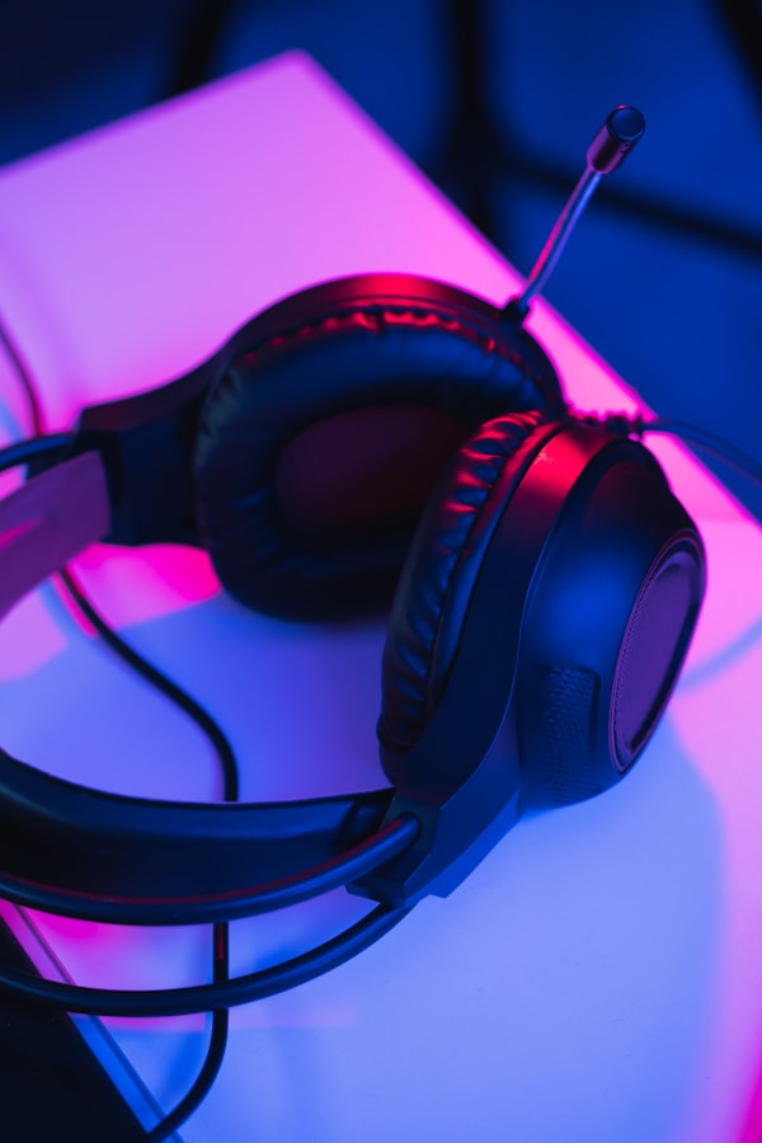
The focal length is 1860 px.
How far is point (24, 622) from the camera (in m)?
0.546
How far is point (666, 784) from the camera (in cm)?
50.9
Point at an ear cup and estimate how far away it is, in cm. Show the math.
Pixel: (348, 443)
Opposite edges: (216, 570), (485, 306)
Apparent size = sqrt((485 - 216)**2 + (570 - 306)**2) = 377 px
Actual size ~ 10.1 cm
Depth = focal length * actual size / apparent size = 1860 * 10.1 / 377 = 49.8 cm
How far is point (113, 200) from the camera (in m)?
0.658
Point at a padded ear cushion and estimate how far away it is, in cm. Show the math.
Pixel: (448, 574)
Opposite edges: (385, 770), (507, 417)
Apparent size = sqrt((507 - 385)**2 + (770 - 417)**2) = 373 px
Actual size ~ 9.0 cm
Depth = focal length * actual size / apparent size = 1860 * 9.0 / 373 = 44.9 cm
